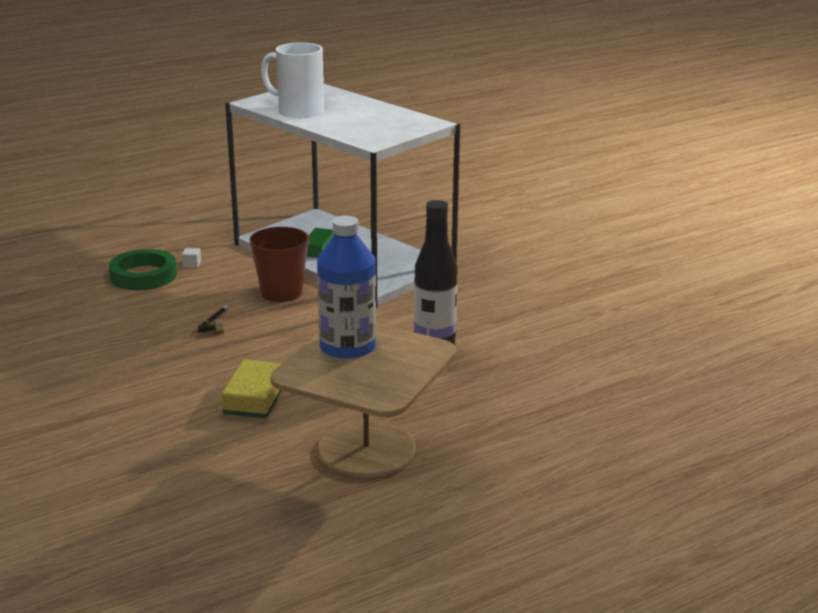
Looking at this photo, what's the depth of the bottle near [346, 293]? Roughly is fine.
Answer: Approximately 1.4 m
Between the surface at [229, 403] and the bolt near [213, 327], how far is it? Roughly is fine.
Answer: Approximately 0.2 m
Could you check if the bolt near [213, 327] is closer to the camera than 3 m? True or false?
Answer: True
From the camera's point of view, is the cube near [191, 258] or the surface at [405, 440] farther away?
Answer: The cube near [191, 258]
